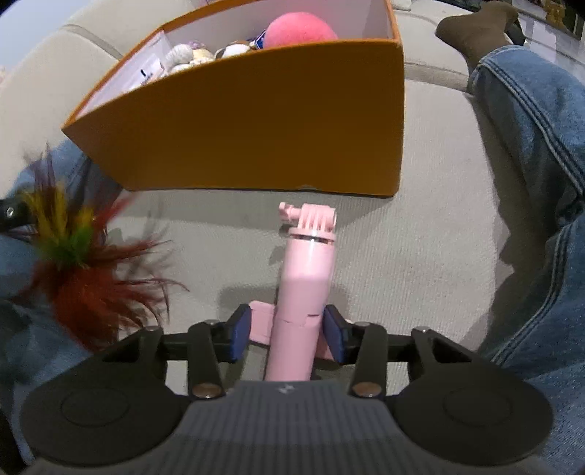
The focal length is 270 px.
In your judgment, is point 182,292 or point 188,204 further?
point 188,204

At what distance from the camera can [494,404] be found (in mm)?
40

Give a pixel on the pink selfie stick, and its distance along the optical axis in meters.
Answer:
[305, 278], 0.134 meters

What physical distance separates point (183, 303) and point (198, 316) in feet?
0.064

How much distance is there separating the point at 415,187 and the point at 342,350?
0.482ft

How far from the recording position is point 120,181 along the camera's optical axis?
0.264 m

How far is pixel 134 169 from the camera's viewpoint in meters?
0.233

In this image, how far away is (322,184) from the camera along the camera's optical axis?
195mm

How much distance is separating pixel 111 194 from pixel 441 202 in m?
0.347

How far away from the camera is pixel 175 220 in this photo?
0.243 metres

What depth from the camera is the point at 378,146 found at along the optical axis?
0.472 ft

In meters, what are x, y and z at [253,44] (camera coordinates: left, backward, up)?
(0.039, -0.243, 0.223)

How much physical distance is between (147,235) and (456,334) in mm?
277

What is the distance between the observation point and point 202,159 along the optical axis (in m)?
0.198

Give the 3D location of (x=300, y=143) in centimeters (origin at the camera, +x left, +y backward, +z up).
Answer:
(-0.7, -15.9, 6.2)

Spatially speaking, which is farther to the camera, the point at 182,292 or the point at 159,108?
the point at 182,292

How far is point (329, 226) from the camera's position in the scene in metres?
0.141
